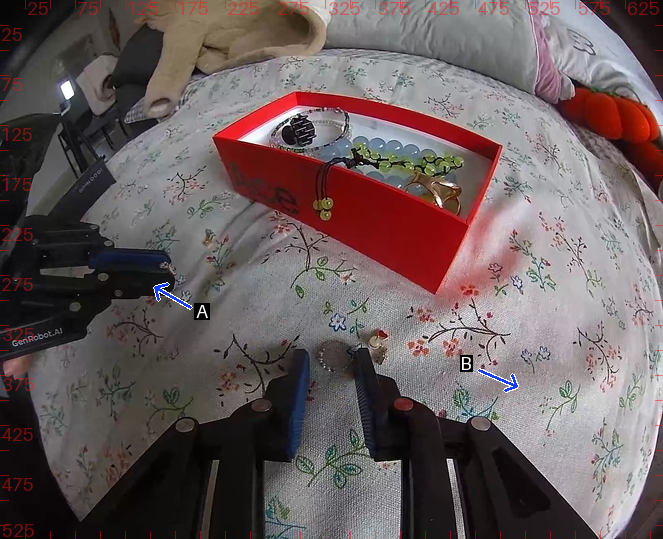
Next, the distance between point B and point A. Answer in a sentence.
I get 20.9 cm.

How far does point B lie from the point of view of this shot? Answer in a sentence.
I'd say 10.0 cm.

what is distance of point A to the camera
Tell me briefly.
About 12.7 cm from the camera.

